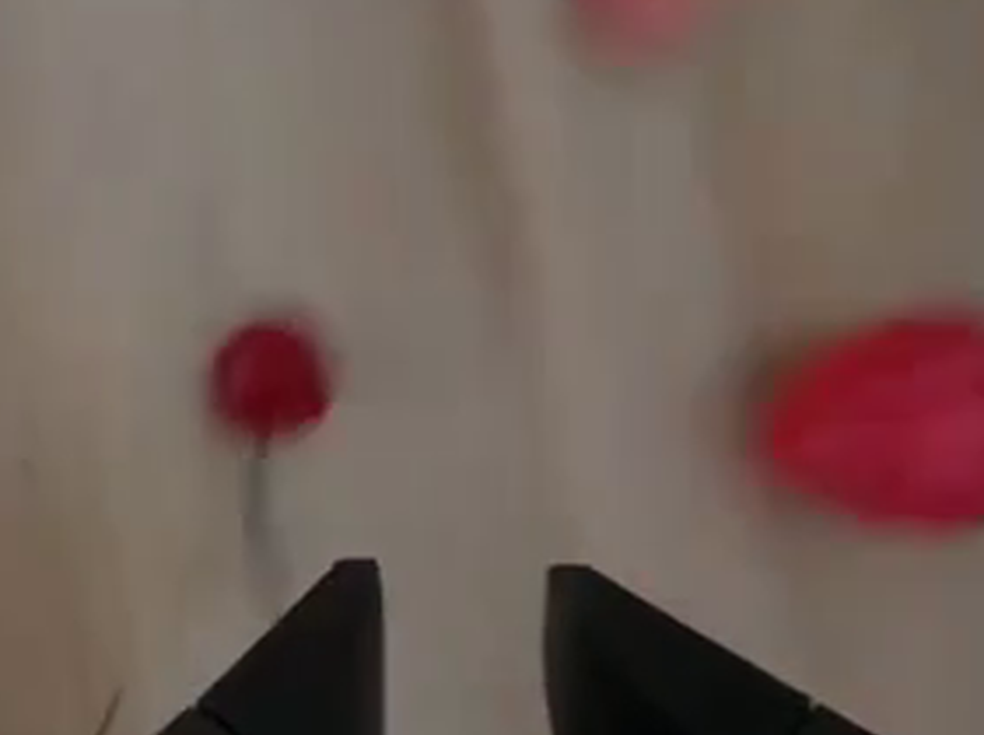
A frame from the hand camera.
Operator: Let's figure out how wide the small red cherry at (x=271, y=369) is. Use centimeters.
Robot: 2.3 cm
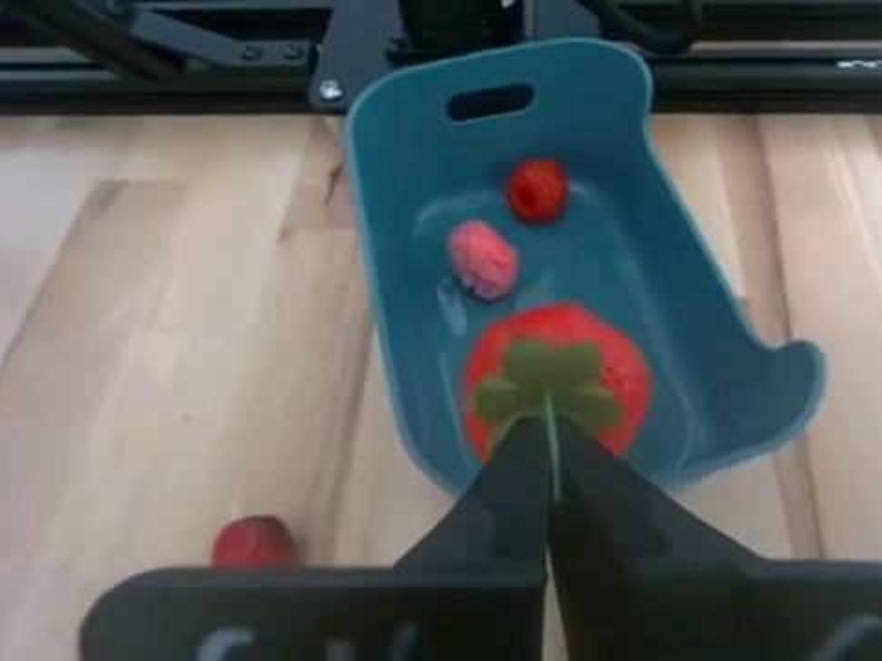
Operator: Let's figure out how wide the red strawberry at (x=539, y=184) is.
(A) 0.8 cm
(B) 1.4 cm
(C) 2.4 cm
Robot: (C) 2.4 cm
